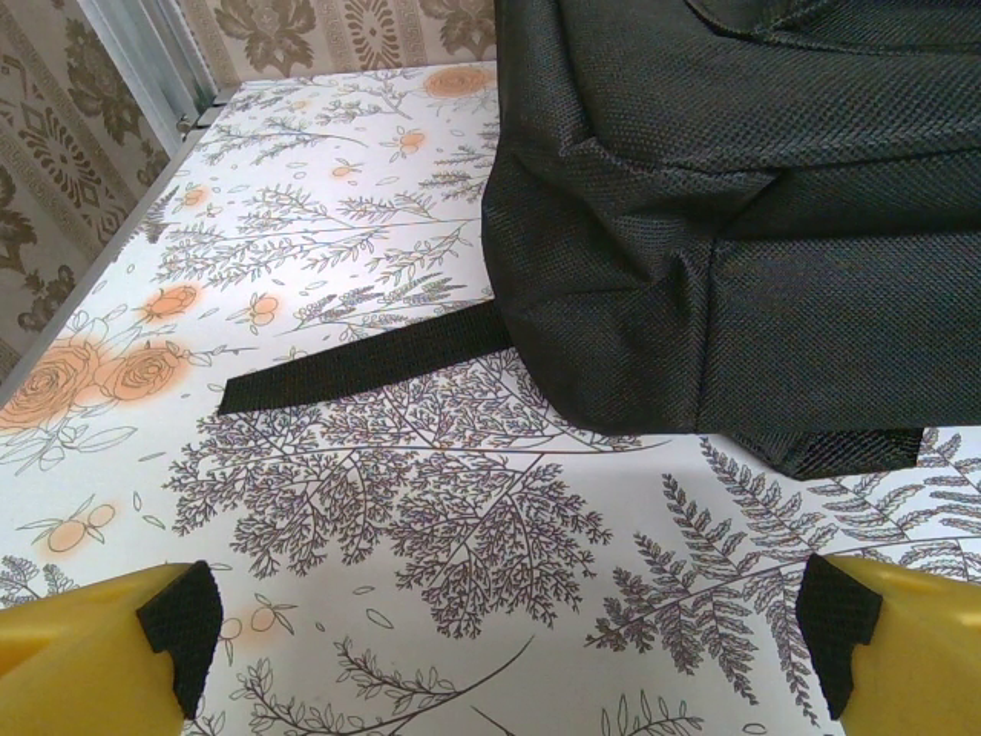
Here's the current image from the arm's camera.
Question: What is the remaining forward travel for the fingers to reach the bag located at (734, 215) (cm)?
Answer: Still 5cm.

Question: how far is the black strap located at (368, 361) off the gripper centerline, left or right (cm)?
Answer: Maybe 5cm to the left.

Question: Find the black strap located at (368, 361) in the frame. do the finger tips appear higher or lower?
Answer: In the frame, the finger tips appear lower than the black strap located at (368, 361).

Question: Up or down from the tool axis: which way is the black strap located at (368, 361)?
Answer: The gripper should go down.

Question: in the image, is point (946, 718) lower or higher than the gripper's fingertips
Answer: In the image, point (946, 718) appears lower than the gripper's fingertips.

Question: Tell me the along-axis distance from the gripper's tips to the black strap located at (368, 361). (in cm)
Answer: That'd be 13cm.

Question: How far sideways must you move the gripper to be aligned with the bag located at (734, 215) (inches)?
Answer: It's 2in to the right.

